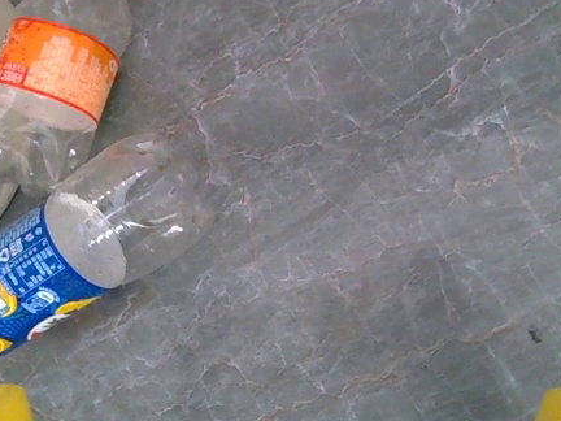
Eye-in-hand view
Were the photo printed and hung upside down on a wall, which of the orange-capped bottle at x=48, y=61 or the blue-labelled bottle at x=43, y=268 would be seen nearer the floor?
(1) the blue-labelled bottle
(2) the orange-capped bottle
=> (2) the orange-capped bottle
Nudging the orange-capped bottle at x=48, y=61 sideways with fingers on its left side in the camera's view: toward the gripper or away from the gripper?
(1) toward the gripper
(2) away from the gripper
=> (1) toward the gripper
